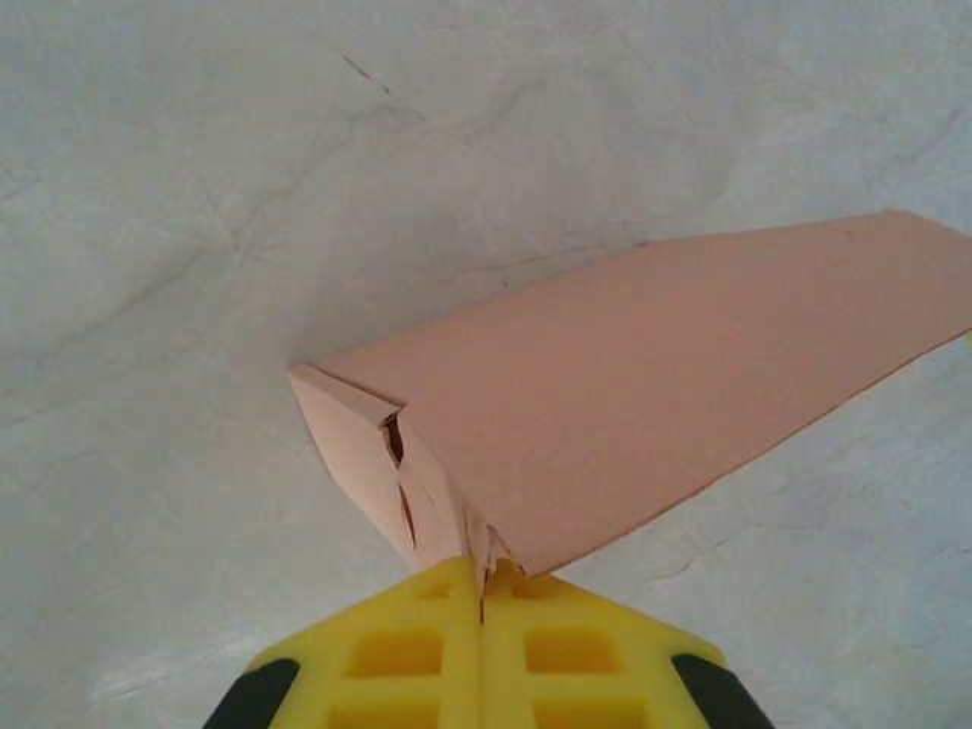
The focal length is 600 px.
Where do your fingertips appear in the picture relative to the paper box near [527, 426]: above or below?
below
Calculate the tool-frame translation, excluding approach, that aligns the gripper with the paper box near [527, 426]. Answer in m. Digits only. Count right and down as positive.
0.008, -0.020
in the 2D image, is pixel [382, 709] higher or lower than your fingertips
lower
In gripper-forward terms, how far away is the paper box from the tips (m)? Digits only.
0.017
